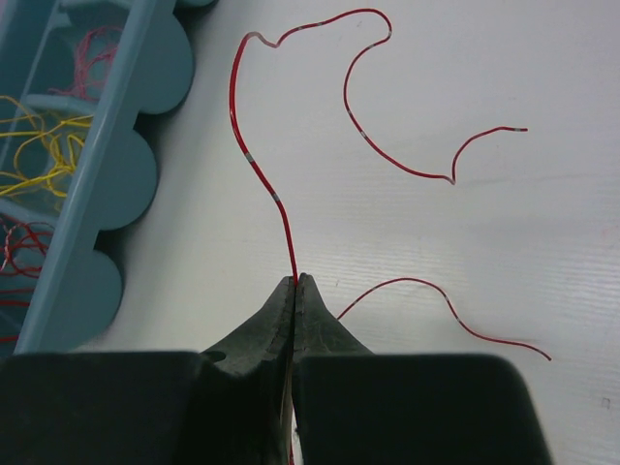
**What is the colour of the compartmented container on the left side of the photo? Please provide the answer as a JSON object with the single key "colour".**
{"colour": "blue"}

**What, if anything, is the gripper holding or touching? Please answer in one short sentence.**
The gripper is holding a thin red wire between its fingertips.

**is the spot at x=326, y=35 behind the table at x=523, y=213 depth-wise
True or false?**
true

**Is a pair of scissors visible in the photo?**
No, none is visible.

